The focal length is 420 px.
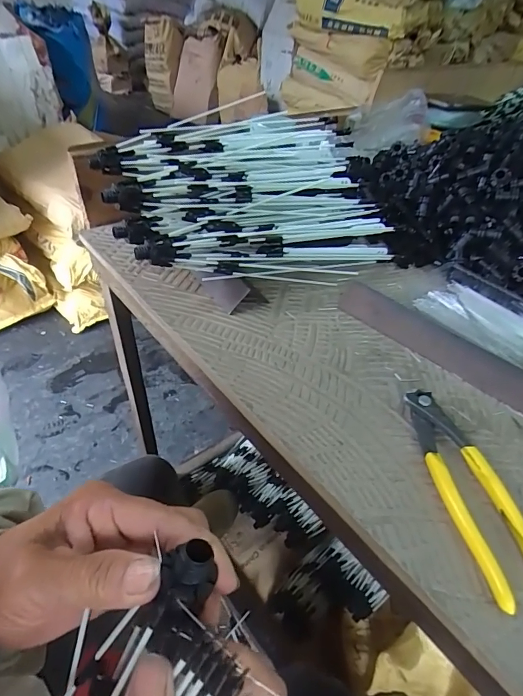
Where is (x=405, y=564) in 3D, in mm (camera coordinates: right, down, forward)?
(91, 137, 262)

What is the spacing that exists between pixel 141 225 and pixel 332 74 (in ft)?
7.445

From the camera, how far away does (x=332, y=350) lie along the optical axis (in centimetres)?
40.9

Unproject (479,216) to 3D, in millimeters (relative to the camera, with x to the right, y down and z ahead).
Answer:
(282, -170, 536)

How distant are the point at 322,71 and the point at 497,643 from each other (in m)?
2.541

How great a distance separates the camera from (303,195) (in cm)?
49.1

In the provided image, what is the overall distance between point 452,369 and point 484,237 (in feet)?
0.700

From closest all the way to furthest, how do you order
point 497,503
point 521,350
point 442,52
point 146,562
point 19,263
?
point 146,562, point 497,503, point 521,350, point 19,263, point 442,52

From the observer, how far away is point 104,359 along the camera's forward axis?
5.036 ft

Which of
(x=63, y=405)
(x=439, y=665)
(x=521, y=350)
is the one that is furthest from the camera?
(x=63, y=405)

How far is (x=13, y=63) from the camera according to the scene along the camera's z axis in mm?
1832

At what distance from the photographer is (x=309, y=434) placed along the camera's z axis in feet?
1.087

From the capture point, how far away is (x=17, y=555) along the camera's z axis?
0.177 m

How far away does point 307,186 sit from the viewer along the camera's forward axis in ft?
1.629

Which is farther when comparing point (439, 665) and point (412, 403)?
point (439, 665)

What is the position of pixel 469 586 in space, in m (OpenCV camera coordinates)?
(0.128, 0.147, 0.256)

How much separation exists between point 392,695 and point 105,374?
3.943ft

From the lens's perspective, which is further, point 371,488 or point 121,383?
point 121,383

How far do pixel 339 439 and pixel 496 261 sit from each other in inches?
12.90

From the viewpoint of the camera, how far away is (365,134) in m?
0.762

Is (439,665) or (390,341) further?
(439,665)

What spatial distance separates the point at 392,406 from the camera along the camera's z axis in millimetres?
361

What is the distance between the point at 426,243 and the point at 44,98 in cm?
212.8
